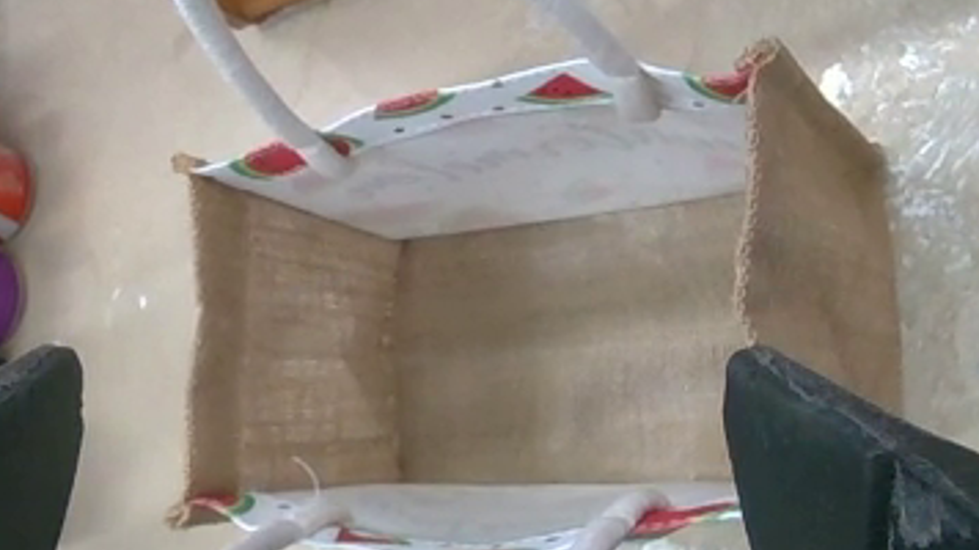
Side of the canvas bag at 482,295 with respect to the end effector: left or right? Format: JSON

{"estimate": "right"}

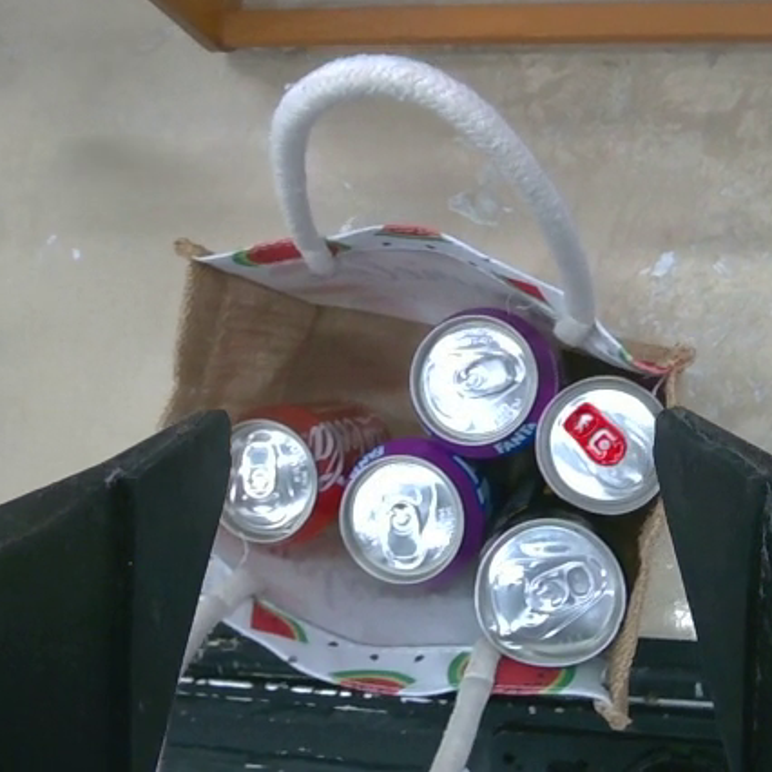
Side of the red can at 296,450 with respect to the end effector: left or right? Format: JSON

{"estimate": "left"}

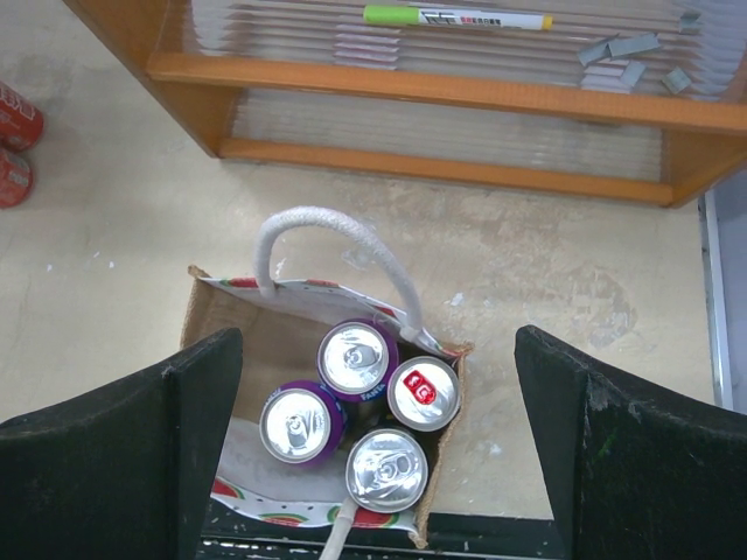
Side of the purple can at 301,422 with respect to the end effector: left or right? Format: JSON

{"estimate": "left"}

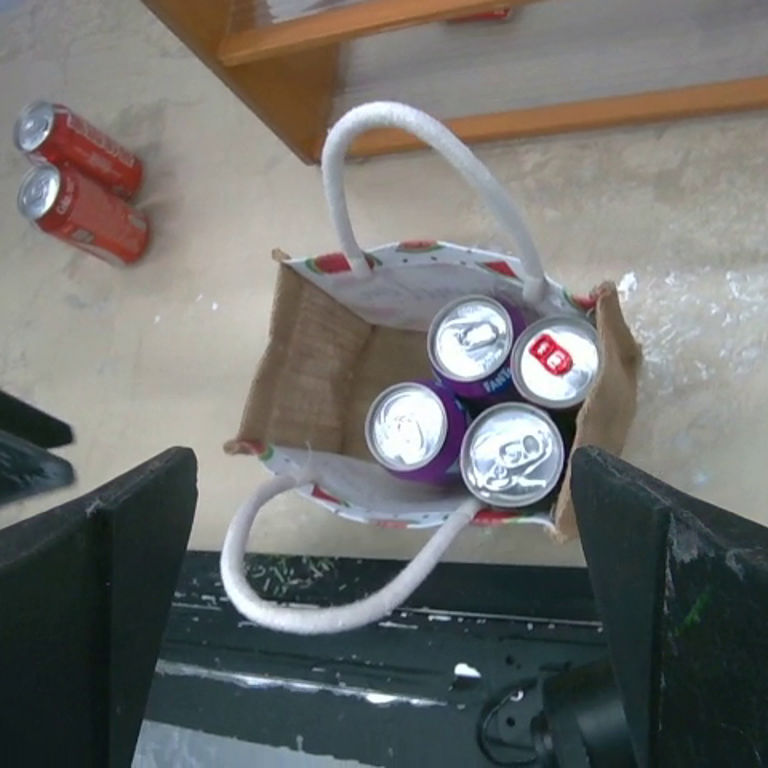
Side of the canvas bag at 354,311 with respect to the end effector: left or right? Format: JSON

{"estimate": "left"}

